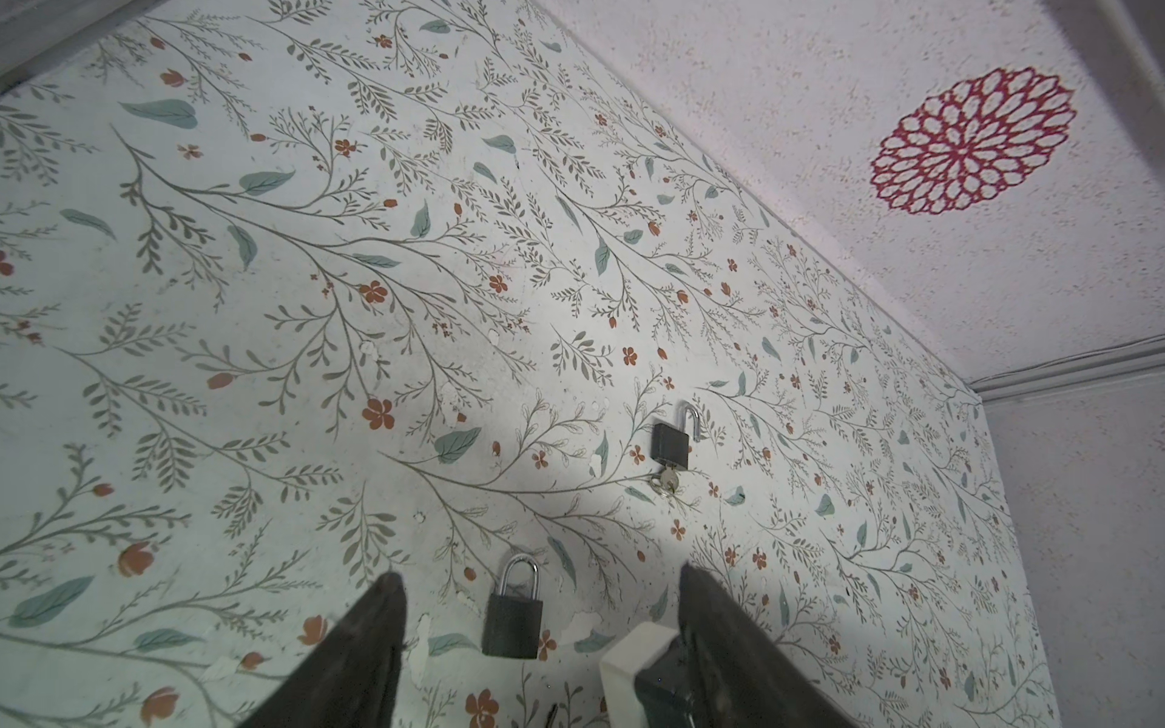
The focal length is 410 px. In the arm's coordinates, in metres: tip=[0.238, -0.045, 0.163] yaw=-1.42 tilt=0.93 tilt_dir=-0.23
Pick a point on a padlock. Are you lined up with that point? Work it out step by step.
Padlock: pixel (511, 635)
Where the gripper would land, going straight down: (413, 558)
Error right in the picture ≈ 0.056 m
Error up in the picture ≈ -0.038 m
Picture right, in the arm's axes = (cos(yaw), sin(yaw)) = (cos(-1.42), sin(-1.42)) = (0.150, -0.989)
Picture up, in the arm's axes = (-sin(yaw), cos(yaw)) = (0.989, 0.150)
Move = error right × picture right + error up × picture up = 0.056 × (0.150, -0.989) + (-0.038) × (0.989, 0.150) = (-0.029, -0.061) m
Target = tip + move = (0.238, -0.045) + (-0.029, -0.061) = (0.209, -0.106) m
Length of the move = √((-0.029)² + (-0.061)²) = 0.068 m
Lined up (within 0.02 m)? 0.068 ≥ 0.02, so no
